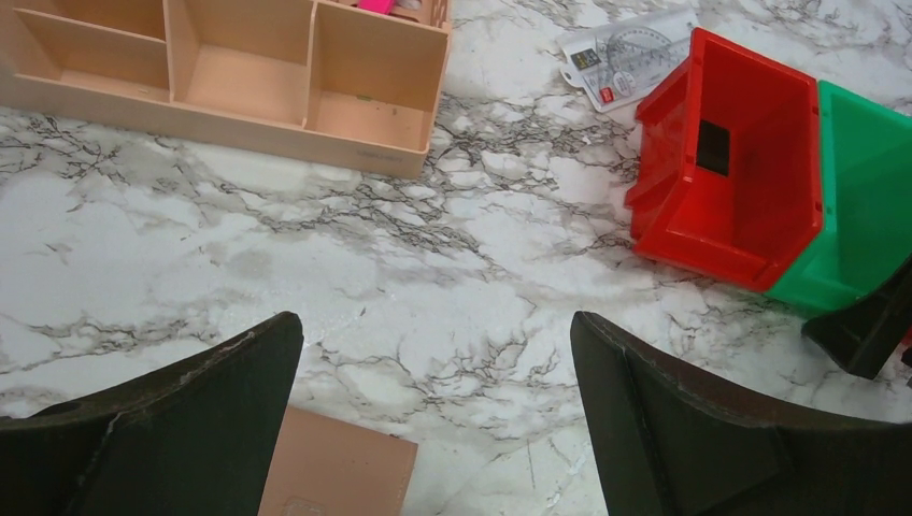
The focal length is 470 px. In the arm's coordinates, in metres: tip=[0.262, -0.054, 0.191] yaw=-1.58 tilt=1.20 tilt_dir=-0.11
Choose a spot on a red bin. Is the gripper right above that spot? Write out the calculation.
Red bin: at (723, 196)
Where the gripper would land: (383, 371)
Offset right in the picture ~ 0.299 m
Offset up in the picture ~ 0.159 m
Picture right, in the arm's axes = (cos(yaw), sin(yaw)) = (cos(-1.58), sin(-1.58)) = (-0.009, -1.000)
Picture up, in the arm's axes = (-sin(yaw), cos(yaw)) = (1.000, -0.009)
Move = offset right * picture right + offset up * picture up = 0.299 * (-0.009, -1.000) + 0.159 * (1.000, -0.009) = (0.156, -0.300) m
Target = tip + move = (0.262, -0.054) + (0.156, -0.300) = (0.418, -0.354) m
Length of the move = sqrt(0.156**2 + (-0.300)**2) = 0.338 m
Lined up (within 0.02 m)? 0.338 >= 0.02, so no
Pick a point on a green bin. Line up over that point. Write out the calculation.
Green bin: at (859, 247)
Where the gripper would land: (383, 371)
Offset right in the picture ~ 0.409 m
Offset up in the picture ~ 0.108 m
Picture right, in the arm's axes = (cos(yaw), sin(yaw)) = (cos(-1.58), sin(-1.58)) = (-0.009, -1.000)
Picture up, in the arm's axes = (-sin(yaw), cos(yaw)) = (1.000, -0.009)
Move = offset right * picture right + offset up * picture up = 0.409 * (-0.009, -1.000) + 0.108 * (1.000, -0.009) = (0.104, -0.410) m
Target = tip + move = (0.262, -0.054) + (0.104, -0.410) = (0.366, -0.464) m
Length of the move = sqrt(0.104**2 + (-0.410)**2) = 0.423 m
Already lined up (within 0.02 m)? 0.423 >= 0.02, so no
